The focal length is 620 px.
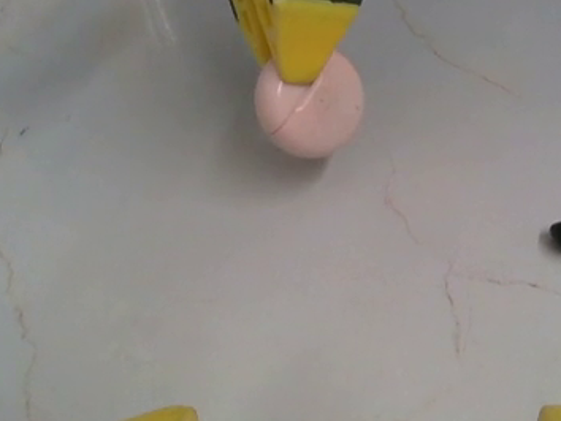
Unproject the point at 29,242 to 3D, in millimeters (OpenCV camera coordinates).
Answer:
(-116, 15, 306)

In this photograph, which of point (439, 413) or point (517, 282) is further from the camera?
point (517, 282)

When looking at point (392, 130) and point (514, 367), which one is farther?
point (392, 130)

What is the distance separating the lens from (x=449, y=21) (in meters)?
0.379

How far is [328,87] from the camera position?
266 mm

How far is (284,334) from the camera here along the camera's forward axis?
0.815 feet

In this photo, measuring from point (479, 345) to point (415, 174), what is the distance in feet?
0.313

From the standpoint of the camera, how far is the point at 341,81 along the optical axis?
10.56 inches

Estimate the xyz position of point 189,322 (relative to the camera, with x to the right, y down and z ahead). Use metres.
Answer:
(-0.036, 0.045, 0.261)

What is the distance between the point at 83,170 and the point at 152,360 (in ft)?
0.417

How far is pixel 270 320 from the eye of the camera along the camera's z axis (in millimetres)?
254

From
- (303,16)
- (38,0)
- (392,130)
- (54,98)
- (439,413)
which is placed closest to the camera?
(439,413)

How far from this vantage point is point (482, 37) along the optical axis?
36.2 centimetres

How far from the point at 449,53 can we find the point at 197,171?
0.163 metres

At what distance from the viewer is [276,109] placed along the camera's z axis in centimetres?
26.3

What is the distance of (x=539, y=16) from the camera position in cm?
36.9

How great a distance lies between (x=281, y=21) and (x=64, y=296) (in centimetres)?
14.9

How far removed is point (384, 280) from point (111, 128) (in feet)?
0.600

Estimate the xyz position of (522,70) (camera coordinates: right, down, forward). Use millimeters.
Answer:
(136, -79, 336)

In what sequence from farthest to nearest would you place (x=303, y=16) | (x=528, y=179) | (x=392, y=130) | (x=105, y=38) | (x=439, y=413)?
(x=105, y=38)
(x=392, y=130)
(x=528, y=179)
(x=303, y=16)
(x=439, y=413)

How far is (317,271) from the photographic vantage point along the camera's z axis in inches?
10.48

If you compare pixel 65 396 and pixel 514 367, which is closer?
pixel 514 367

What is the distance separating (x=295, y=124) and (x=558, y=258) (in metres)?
0.124
